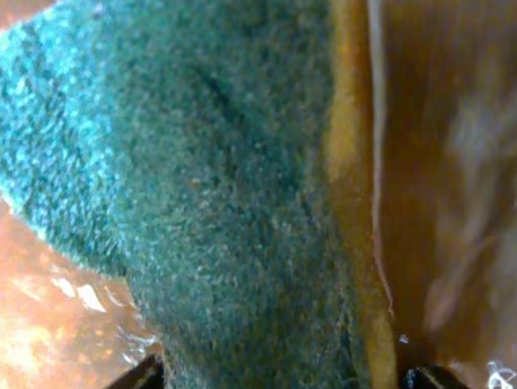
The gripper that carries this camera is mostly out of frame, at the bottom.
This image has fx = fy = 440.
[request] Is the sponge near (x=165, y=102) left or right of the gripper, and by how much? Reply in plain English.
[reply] For the fingers to line up with the sponge near (x=165, y=102), the hand should shift 0.018 m left.
